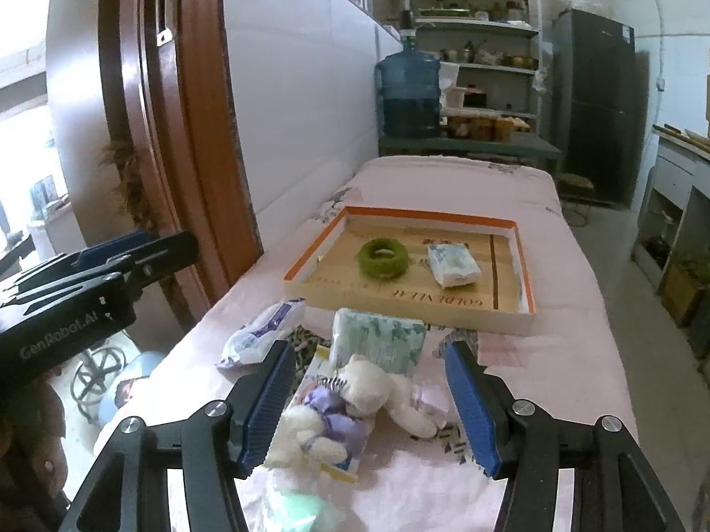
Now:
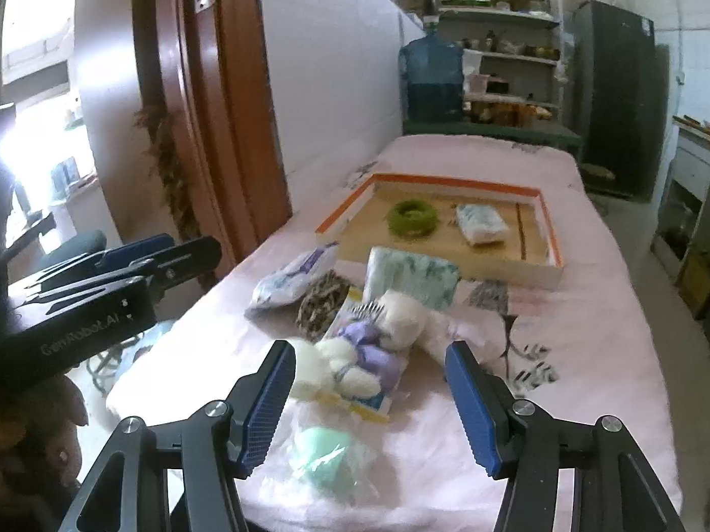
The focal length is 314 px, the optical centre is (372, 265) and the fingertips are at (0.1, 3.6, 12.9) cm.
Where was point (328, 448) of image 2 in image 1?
[300, 513]
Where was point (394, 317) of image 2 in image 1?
[356, 393]
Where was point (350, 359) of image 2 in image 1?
[316, 430]
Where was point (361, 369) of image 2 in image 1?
[328, 438]
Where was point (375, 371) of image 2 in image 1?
[341, 439]
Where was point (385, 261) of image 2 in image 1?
[350, 326]
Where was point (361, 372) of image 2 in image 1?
[328, 441]
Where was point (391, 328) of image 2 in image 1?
[354, 402]
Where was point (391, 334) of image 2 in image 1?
[355, 405]
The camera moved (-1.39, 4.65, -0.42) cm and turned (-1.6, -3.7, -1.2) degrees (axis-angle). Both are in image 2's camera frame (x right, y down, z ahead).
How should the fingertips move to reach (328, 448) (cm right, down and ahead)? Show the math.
Match in image 1: (300, 513)
Lens distortion: too large to triangulate
Depth ≈ 16.1 cm
Right of the camera ≈ -2.6 cm
Down from the camera ≈ 10.8 cm
From the fingertips = (right, down, depth) - fingertips = (-2.6, 10.8, 16.1) - (0.1, 3.6, 12.9) = (-2.7, 7.2, 3.2) cm
Would closing now pinch that exact spot? no
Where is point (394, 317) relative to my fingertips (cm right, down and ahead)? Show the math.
Match in image 1: (356, 393)
Lens distortion: too large to triangulate
Depth ≈ 20.8 cm
Right of the camera = (x - centre x) × depth / focal length = (394 - 372) × 20.8 / 314 = 1.5 cm
Down from the camera = (y - centre y) × depth / focal length = (317 - 265) × 20.8 / 314 = 3.4 cm
From the fingertips = (right, down, depth) - fingertips = (1.5, 3.4, 20.8) - (0.1, 3.6, 12.9) = (1.4, -0.2, 7.9) cm
Would closing now pinch that exact spot? no
